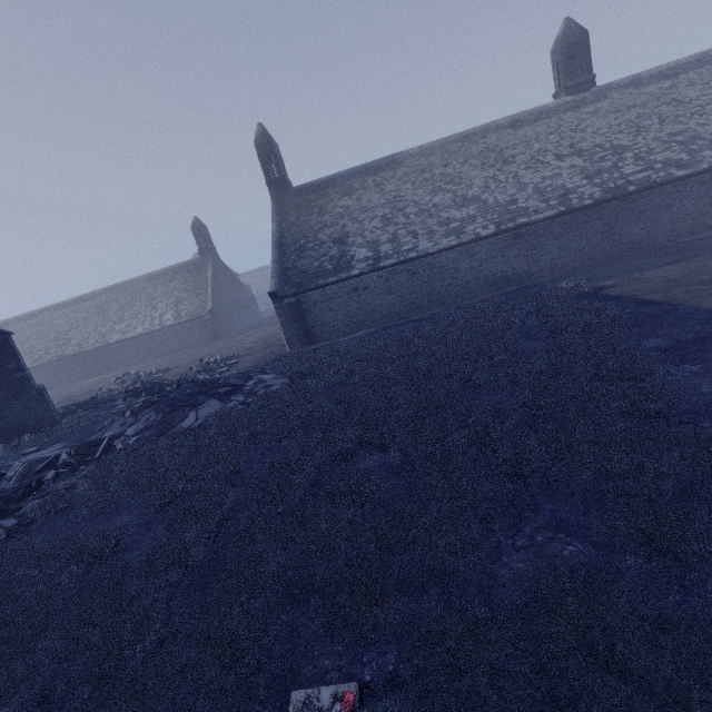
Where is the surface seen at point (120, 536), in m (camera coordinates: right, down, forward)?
(-4.10, 3.15, 6.21)

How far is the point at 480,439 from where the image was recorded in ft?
18.6

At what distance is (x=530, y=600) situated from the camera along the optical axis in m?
3.00

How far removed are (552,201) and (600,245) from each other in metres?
3.17

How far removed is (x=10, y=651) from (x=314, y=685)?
3.86 meters

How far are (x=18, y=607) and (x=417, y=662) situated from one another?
227 inches

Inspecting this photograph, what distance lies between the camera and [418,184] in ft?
67.1

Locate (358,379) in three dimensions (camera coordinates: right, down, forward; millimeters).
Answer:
(78, 674, 10039)

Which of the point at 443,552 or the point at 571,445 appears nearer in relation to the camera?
the point at 443,552

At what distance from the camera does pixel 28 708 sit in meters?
3.60

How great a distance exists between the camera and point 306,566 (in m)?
4.23

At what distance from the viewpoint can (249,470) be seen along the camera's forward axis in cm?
745

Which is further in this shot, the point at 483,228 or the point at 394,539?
the point at 483,228

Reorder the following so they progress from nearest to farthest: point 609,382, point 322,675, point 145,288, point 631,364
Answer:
point 322,675 < point 609,382 < point 631,364 < point 145,288

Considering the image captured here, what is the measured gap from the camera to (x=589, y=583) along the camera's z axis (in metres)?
2.99

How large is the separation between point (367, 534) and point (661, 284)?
1275cm

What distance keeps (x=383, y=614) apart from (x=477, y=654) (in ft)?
2.77

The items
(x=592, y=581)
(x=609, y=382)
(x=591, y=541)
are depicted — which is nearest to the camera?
(x=592, y=581)

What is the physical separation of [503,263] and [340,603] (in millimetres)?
17643

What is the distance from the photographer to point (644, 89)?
20.5 m

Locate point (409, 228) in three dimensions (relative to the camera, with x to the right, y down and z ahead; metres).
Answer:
(2.85, -6.74, 18.83)

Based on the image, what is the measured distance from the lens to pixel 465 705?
8.05 ft

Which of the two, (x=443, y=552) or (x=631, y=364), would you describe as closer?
(x=443, y=552)
